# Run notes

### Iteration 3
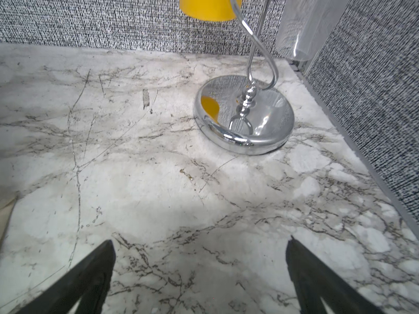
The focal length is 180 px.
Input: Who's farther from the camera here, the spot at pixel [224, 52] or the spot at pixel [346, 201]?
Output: spot at pixel [224, 52]
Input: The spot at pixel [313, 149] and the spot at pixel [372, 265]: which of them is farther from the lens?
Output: spot at pixel [313, 149]
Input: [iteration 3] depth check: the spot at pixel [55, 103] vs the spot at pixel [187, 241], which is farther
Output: spot at pixel [55, 103]

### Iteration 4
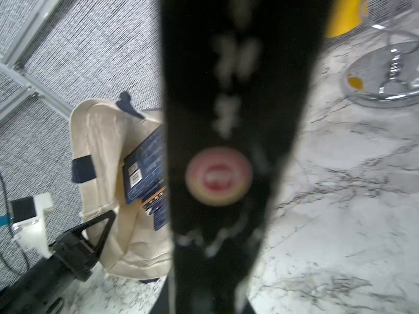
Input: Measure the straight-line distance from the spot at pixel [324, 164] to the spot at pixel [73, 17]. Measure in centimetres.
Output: 73.1
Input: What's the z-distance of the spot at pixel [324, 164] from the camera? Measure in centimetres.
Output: 33.0
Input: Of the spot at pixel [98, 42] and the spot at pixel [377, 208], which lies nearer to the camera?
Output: spot at pixel [377, 208]
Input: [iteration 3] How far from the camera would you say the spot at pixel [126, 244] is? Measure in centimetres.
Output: 14.8

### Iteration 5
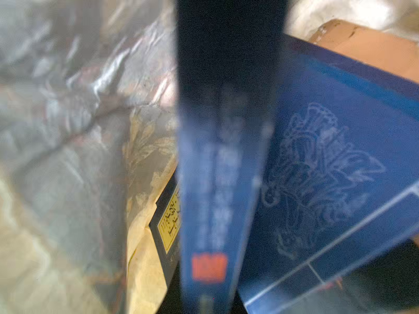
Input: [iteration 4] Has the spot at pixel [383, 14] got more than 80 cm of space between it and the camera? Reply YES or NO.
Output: NO

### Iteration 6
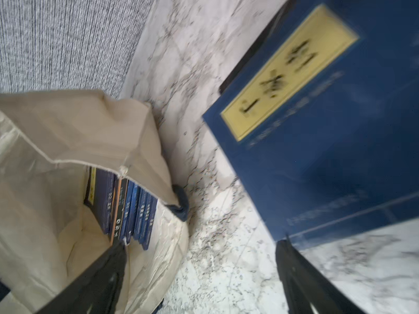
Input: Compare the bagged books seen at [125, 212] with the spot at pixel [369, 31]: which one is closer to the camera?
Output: spot at pixel [369, 31]
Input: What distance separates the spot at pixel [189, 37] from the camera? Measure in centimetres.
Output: 28.9
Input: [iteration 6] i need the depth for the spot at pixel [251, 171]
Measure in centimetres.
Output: 13.8

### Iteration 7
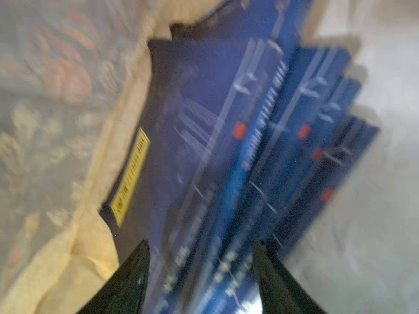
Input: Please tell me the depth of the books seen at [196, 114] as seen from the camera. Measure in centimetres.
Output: 10.2
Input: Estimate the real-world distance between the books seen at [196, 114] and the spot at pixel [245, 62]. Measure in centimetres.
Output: 3.6

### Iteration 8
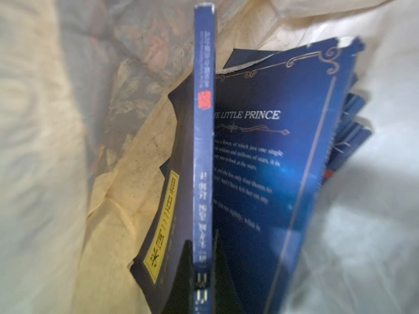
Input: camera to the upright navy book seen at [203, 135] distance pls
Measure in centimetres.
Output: 7.2
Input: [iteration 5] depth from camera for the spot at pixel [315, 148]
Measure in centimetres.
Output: 7.6
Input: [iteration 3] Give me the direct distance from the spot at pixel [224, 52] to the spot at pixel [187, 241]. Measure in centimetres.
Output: 37.2
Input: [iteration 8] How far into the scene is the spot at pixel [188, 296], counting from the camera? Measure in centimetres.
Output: 6.3
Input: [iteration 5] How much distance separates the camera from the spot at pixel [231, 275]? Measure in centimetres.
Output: 5.6
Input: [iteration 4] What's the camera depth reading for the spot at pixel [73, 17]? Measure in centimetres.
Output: 48.1
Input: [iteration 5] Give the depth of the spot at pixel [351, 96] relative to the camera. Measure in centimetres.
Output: 7.2
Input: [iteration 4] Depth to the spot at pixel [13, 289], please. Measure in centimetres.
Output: 22.4
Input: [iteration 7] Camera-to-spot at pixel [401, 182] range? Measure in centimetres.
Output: 7.5
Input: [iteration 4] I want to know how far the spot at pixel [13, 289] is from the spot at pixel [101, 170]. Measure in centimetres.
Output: 17.9
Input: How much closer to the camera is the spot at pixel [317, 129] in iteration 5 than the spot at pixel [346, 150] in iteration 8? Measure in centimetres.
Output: 3.2
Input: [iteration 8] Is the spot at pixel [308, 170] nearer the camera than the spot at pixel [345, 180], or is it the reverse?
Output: spot at pixel [308, 170]
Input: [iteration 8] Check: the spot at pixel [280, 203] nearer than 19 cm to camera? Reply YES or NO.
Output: YES
